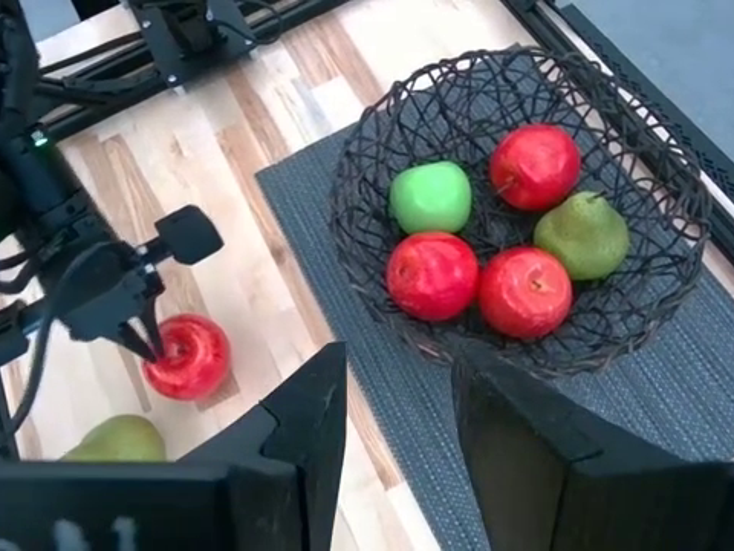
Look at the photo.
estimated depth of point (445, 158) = 0.572 m
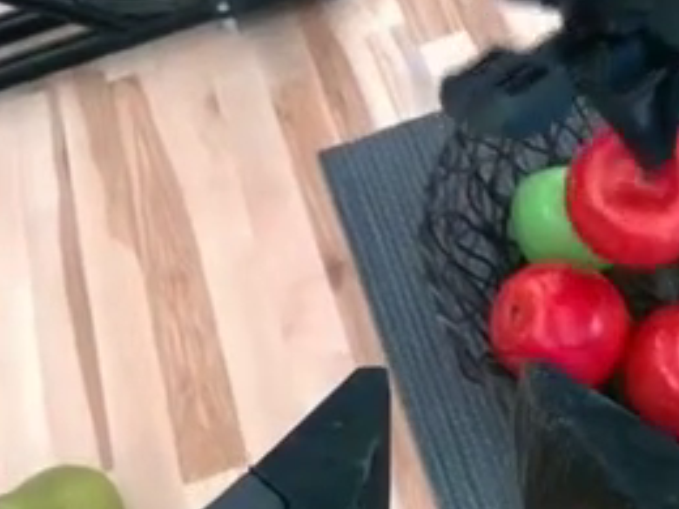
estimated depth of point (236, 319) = 0.630 m
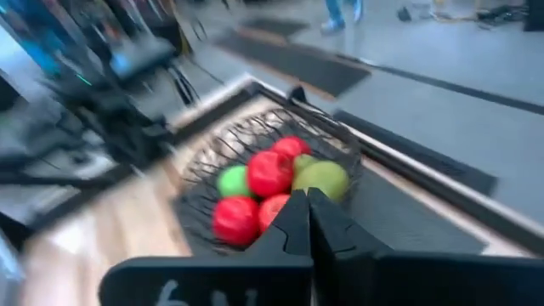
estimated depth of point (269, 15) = 4.370 m
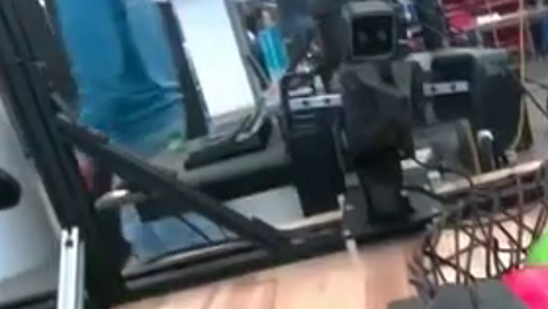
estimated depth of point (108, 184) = 0.882 m
